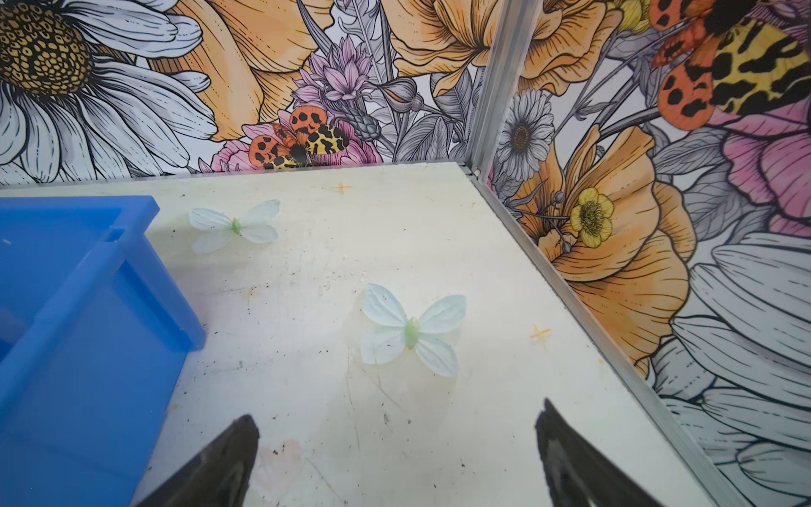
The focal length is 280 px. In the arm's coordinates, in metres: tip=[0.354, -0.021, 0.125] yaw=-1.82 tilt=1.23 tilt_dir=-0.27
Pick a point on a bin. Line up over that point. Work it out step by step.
Bin: at (88, 307)
Going straight down, the gripper lands at: (383, 489)
Error right in the image ≈ -0.143 m
Error up in the image ≈ 0.050 m
Image right, in the arm's axes = (cos(yaw), sin(yaw)) = (cos(-1.82), sin(-1.82)) = (-0.247, -0.969)
Image up, in the arm's axes = (-sin(yaw), cos(yaw)) = (0.969, -0.247)
Move = error right × image right + error up × image up = -0.143 × (-0.247, -0.969) + 0.050 × (0.969, -0.247) = (0.084, 0.126) m
New position = tip + move = (0.354, -0.021) + (0.084, 0.126) = (0.438, 0.105) m
Distance to move = √(0.084² + 0.126²) = 0.151 m
Lined up before moving (within 0.02 m)? 0.151 ≥ 0.02, so no
